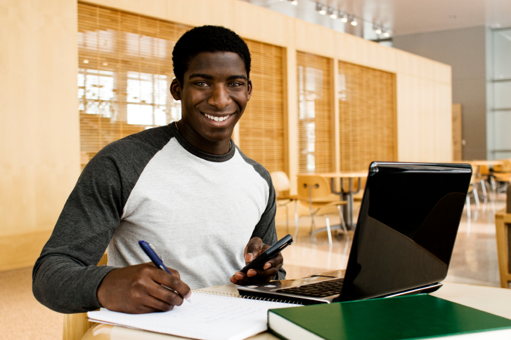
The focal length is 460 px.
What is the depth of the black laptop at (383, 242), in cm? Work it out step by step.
Edge pixels: (238, 287), (448, 270)
True size ~ 35.7 cm
Size in pixels = sqrt((448 - 238)**2 + (287 - 270)**2) = 211 px
Distance from the camera = focal length * true size / size in pixels = 460 * 35.7 / 211 = 77.8 cm
